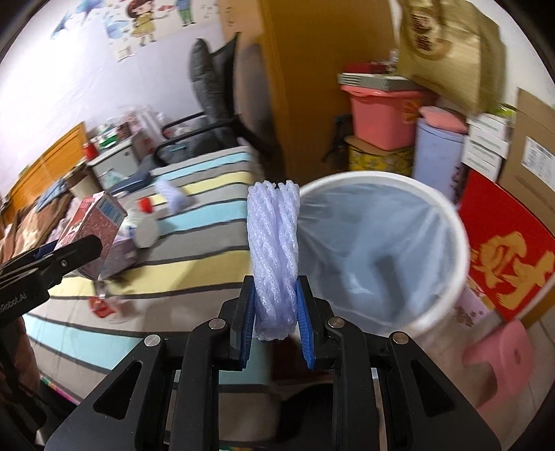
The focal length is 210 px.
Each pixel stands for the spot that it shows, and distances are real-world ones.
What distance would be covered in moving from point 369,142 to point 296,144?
26.1cm

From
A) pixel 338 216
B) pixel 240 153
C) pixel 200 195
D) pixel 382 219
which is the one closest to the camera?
pixel 382 219

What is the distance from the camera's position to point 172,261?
24.9 cm

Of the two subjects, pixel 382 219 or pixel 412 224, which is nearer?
pixel 412 224

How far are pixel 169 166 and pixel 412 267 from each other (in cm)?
58.3

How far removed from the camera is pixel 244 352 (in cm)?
6.6

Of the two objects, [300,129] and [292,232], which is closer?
[292,232]

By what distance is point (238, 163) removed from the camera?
431mm

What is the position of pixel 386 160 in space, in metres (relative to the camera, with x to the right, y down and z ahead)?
(0.376, -0.226, 0.599)

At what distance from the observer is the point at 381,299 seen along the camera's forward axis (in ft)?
0.952

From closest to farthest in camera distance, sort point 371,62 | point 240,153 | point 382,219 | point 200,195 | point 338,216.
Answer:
point 382,219 → point 338,216 → point 200,195 → point 240,153 → point 371,62

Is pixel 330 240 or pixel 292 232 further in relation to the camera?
pixel 330 240

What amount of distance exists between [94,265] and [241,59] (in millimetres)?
963

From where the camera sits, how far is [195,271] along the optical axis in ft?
0.756

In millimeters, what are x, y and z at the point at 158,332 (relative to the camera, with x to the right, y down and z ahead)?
(-114, 104, 175)

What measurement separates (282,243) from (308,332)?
0.209ft

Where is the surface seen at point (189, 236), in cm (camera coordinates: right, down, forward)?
(-11.3, 0.9, 27.9)

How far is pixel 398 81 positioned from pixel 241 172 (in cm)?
51.3

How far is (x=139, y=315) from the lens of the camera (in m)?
0.193

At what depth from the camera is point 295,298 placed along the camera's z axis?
0.358ft

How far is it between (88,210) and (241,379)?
0.594ft

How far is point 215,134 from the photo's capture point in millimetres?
618

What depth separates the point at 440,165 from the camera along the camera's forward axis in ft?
1.493
